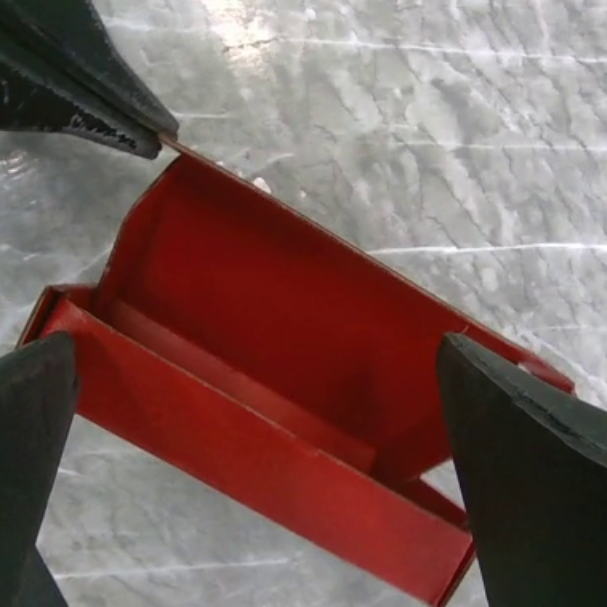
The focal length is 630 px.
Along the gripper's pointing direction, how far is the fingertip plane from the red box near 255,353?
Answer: 4 cm
